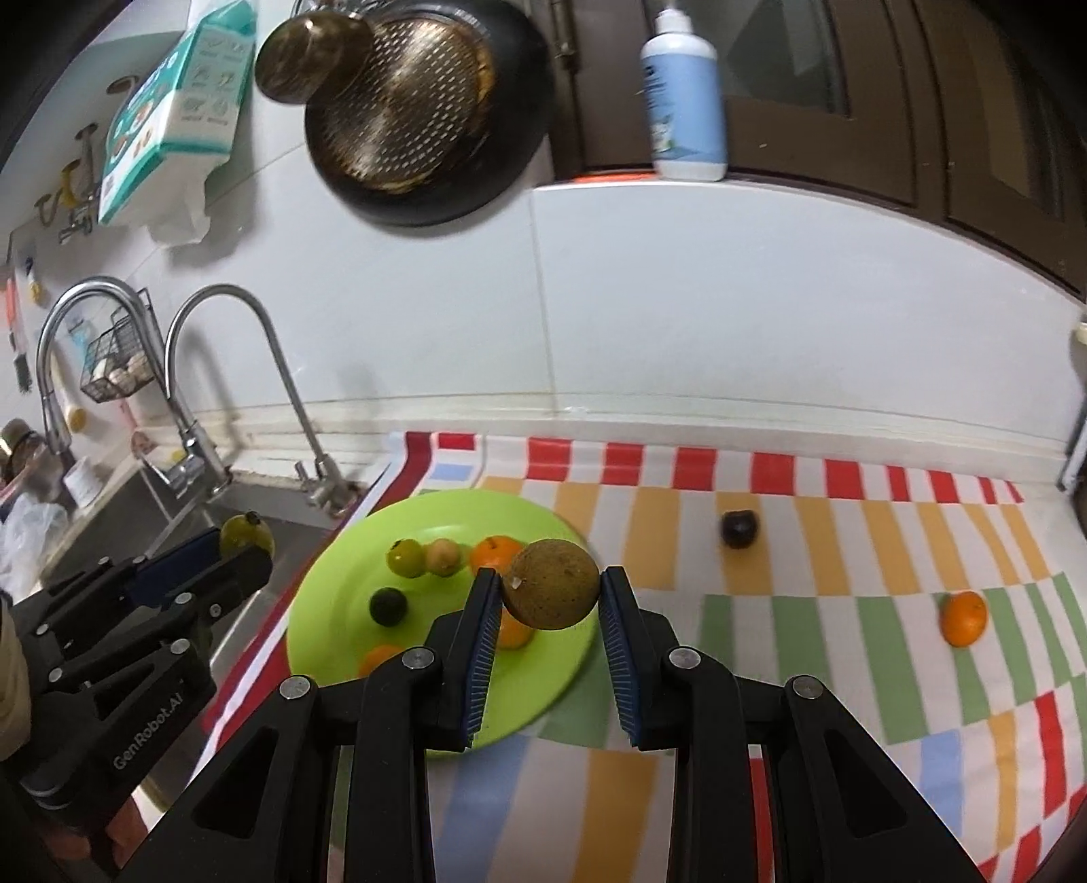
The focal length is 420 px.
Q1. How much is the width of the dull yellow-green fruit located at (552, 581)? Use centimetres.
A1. 2.7 cm

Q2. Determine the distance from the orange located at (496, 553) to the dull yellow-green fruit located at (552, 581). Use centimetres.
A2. 16.0 cm

